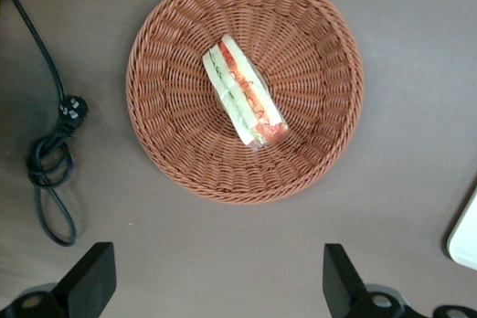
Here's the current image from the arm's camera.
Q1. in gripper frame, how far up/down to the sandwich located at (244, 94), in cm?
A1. 5.7cm up

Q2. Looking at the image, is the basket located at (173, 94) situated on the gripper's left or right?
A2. Left

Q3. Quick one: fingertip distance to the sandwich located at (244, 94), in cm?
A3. About 25.3cm

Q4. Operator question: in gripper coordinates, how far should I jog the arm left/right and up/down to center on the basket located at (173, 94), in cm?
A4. 8.8cm left / 5.3cm up

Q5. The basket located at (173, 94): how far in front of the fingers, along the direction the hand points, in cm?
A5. About 33.2cm

